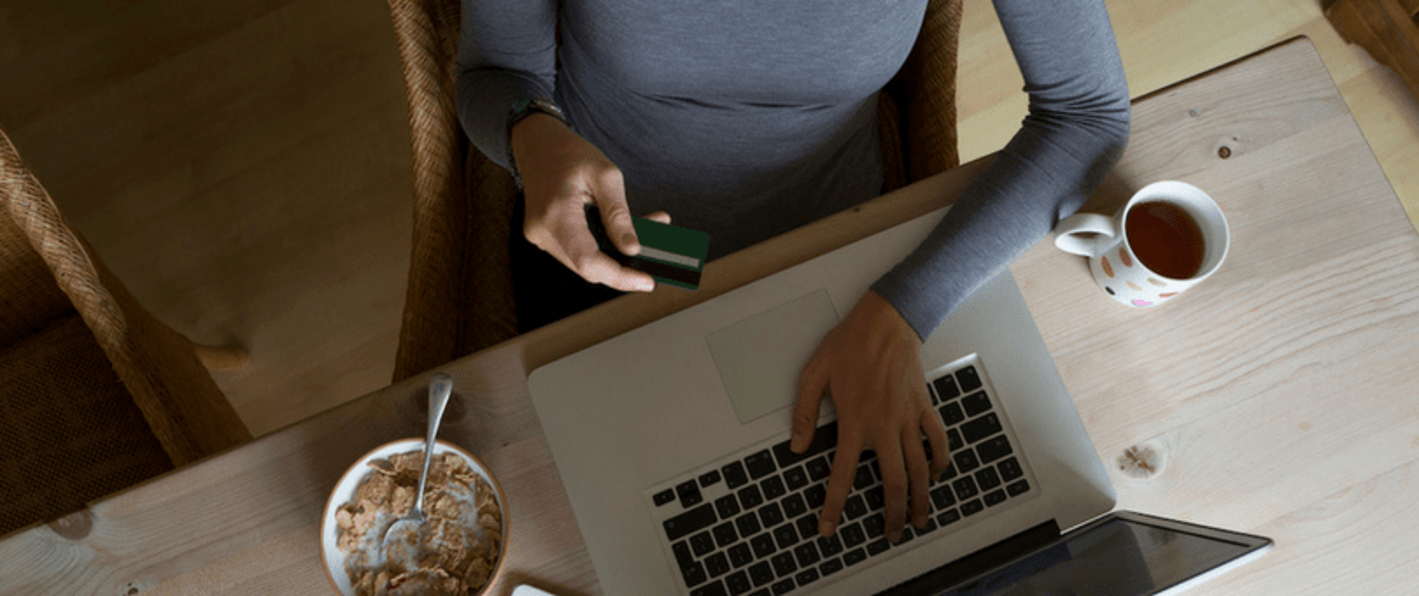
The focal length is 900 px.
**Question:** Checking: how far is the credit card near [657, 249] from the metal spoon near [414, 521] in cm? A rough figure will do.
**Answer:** 24 centimeters

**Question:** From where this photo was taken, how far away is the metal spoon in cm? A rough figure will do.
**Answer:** 60 centimeters

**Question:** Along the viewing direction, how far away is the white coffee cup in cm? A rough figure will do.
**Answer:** 64 centimeters

